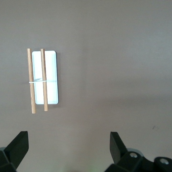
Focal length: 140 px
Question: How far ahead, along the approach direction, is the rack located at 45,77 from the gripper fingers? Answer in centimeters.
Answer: 40.2 centimeters

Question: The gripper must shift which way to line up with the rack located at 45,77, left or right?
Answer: left

